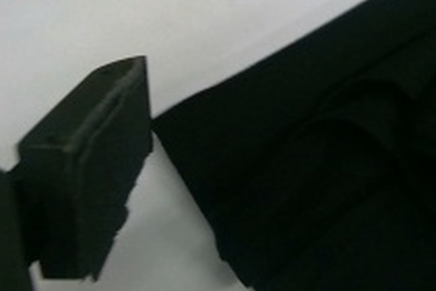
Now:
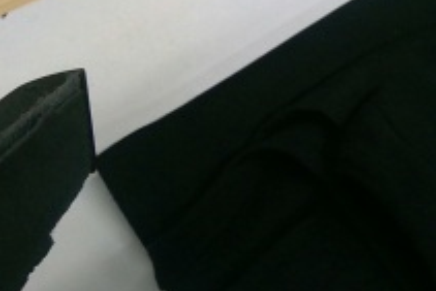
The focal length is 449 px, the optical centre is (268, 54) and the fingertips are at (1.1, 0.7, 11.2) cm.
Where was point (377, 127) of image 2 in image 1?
out of view
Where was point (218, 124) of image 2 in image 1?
[280, 92]
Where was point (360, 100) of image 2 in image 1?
out of view
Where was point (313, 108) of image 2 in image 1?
[384, 78]
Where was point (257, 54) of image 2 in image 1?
[322, 20]
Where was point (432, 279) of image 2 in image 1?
out of view
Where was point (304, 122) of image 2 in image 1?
[375, 93]
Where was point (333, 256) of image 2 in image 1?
[402, 237]
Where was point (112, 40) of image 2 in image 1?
out of view
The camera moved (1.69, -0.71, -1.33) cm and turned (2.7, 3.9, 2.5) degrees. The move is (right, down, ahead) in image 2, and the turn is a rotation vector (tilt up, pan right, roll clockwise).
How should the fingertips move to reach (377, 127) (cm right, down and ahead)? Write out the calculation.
In image 1: out of view, so can't triangulate
Estimated depth ~ 19.5 cm
Right of the camera = (x - centre x) * depth / focal length = (377 - 268) * 19.5 / 449 = 4.7 cm
Down from the camera = (y - centre y) * depth / focal length = (127 - 54) * 19.5 / 449 = 3.2 cm
From the fingertips = (right, down, depth) - fingertips = (4.7, 3.2, 19.5) - (1.1, 0.7, 11.2) = (3.6, 2.5, 8.3) cm
Between the fingers? no
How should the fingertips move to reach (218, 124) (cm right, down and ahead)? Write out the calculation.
In image 1: (280, 92)
Lens distortion: small
With the camera's turn undone = (280, 92) rotated by (-2.7, -3.9, -2.5) degrees = (252, 114)
Parallax in x = 252 - 218 = 34 px
Pixels from centre = 252 - 268 = -16 px
Depth = (focal length * move right - pixels from centre * move ahead) / parallax = (449 * 1.69 - (-16) * (-1.33)) / 34 = (758.81 - 21.28) / 34 = 737.53 / 34 = 21.7 cm
Right of the camera = (x - centre x) * depth / focal length = (218 - 268) * 21.7 / 449 = -2.4 cm
Down from the camera = (y - centre y) * depth / focal length = (124 - 54) * 21.7 / 449 = 3.4 cm
From the fingertips = (right, down, depth) - fingertips = (-2.4, 3.4, 21.7) - (1.1, 0.7, 11.2) = (-3.5, 2.7, 10.5) cm
Between the fingers? no
